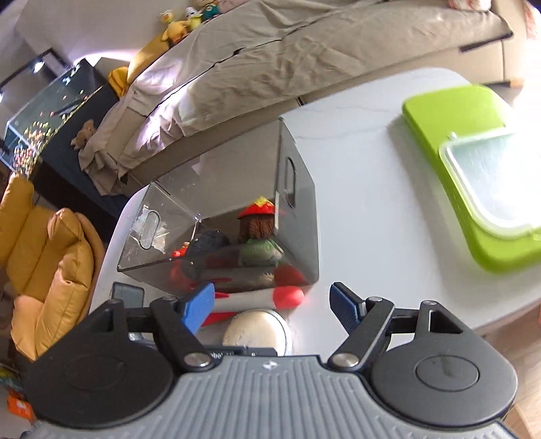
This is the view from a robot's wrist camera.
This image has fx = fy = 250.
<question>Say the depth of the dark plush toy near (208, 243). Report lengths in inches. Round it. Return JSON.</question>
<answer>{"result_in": 16}</answer>
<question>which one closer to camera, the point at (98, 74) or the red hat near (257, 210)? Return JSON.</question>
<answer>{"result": "red hat near (257, 210)"}</answer>
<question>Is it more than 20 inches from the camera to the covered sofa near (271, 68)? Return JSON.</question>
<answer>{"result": true}</answer>
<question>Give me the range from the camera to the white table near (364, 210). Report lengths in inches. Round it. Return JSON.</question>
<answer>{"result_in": 14}</answer>
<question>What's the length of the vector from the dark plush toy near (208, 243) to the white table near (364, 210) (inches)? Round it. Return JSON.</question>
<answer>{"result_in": 10}</answer>
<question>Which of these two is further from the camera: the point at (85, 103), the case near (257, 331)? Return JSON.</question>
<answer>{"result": "point at (85, 103)"}</answer>
